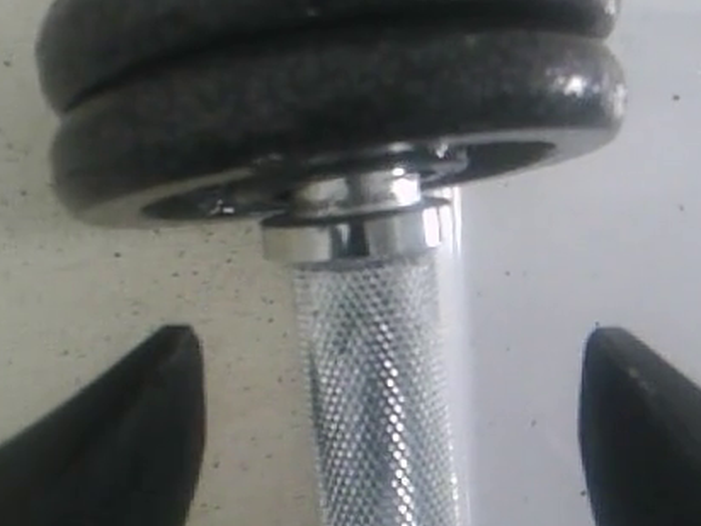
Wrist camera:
What's the distance between the spot at [652, 33] and the spot at [140, 308]?
A) 9.8 centimeters B) 15.6 centimeters

B)

What's the distance between the spot at [33, 75] and the spot at [245, 414]?
A) 17.5 centimeters B) 8.3 centimeters

B)

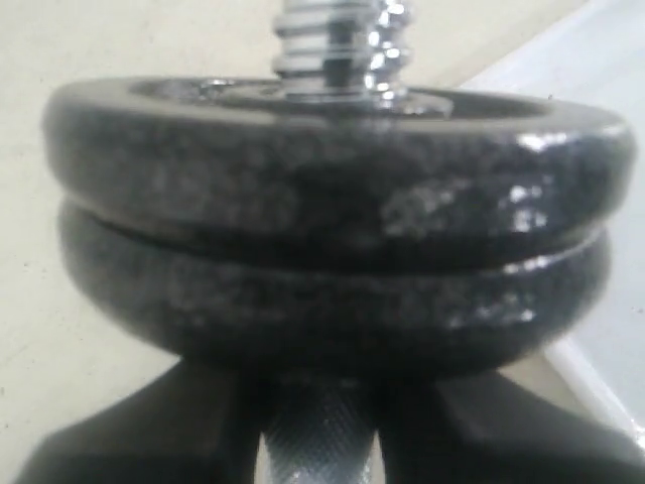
What's the distance between the spot at [31, 433] and the spot at [32, 345]?
A) 7.9 centimeters B) 3.7 centimeters

B)

What's the distance between the spot at [503, 28] and the spot at [636, 115]?
A) 12.9 centimeters B) 8.6 centimeters

B)

